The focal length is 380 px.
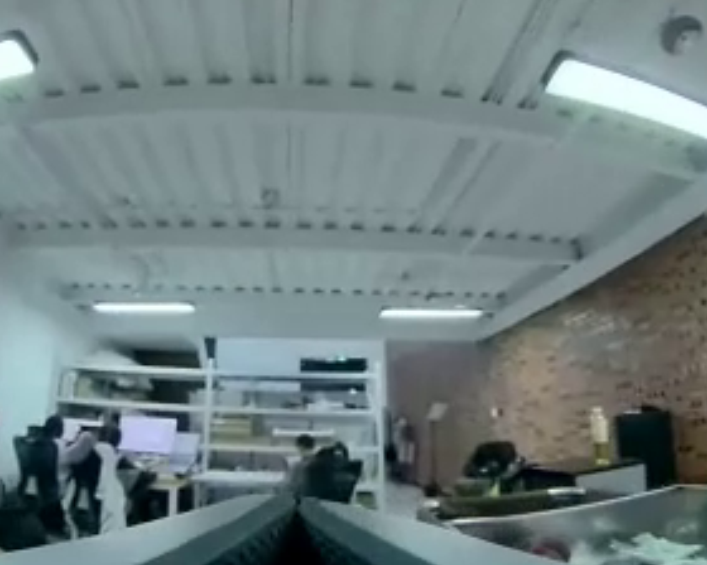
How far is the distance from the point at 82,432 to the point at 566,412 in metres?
5.52

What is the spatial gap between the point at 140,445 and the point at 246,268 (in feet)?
9.05

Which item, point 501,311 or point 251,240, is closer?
point 251,240

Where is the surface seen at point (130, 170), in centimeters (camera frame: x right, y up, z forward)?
(-192.3, 102.5, 291.8)

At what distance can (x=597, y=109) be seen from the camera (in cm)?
248.8

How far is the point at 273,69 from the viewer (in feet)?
7.26

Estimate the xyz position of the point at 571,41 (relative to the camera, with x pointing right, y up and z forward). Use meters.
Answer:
(1.371, 1.468, 2.046)

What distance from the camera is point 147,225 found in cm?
380.4

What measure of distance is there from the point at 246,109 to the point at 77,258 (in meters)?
3.81

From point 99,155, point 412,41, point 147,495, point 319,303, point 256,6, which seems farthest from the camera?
point 319,303

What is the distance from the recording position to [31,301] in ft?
13.23

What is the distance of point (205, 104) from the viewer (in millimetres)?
2168

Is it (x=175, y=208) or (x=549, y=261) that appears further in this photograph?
(x=549, y=261)

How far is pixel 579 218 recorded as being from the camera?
4.04 metres

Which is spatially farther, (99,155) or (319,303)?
(319,303)

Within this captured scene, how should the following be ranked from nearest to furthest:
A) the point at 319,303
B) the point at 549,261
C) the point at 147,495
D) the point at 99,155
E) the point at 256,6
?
1. the point at 256,6
2. the point at 99,155
3. the point at 147,495
4. the point at 549,261
5. the point at 319,303

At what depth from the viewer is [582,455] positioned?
409.6cm

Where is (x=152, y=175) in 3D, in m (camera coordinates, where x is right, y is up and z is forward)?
(-1.757, 0.990, 3.036)

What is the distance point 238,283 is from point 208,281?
0.46 meters

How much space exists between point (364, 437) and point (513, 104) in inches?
183.61

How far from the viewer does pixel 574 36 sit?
2.01m

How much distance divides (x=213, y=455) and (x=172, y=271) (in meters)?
2.71

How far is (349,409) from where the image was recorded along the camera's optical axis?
537.4 cm
